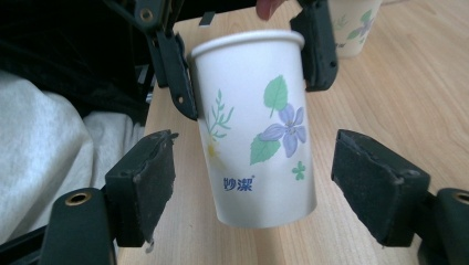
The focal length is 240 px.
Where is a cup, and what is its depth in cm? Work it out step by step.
Position in the image: (257, 127)
Edges: (245, 32), (260, 228)
Apparent size = √((260 − 245)² + (228 − 32)²) = 197 px
Actual size ≈ 8.4 cm
Depth = focal length × actual size ÷ apparent size = 240 × 8.4 ÷ 197 = 10.2 cm
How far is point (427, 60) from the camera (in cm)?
28.2
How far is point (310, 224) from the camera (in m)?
0.191
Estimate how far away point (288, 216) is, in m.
0.108
